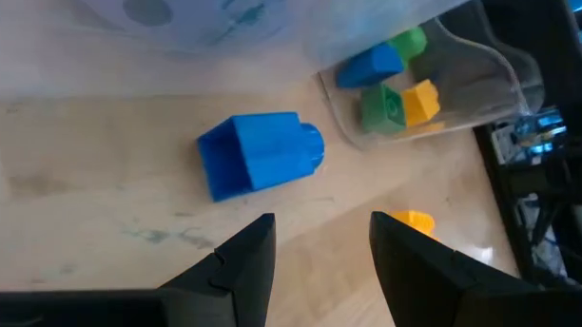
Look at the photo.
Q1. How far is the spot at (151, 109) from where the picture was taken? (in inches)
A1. 5.1in

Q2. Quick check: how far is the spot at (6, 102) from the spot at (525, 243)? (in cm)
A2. 58.0cm

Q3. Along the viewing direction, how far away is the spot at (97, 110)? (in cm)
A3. 11.5cm

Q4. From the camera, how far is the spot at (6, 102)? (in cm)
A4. 9.7cm

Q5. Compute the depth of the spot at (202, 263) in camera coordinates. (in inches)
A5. 2.7in

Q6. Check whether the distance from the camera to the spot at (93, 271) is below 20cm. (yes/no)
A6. yes

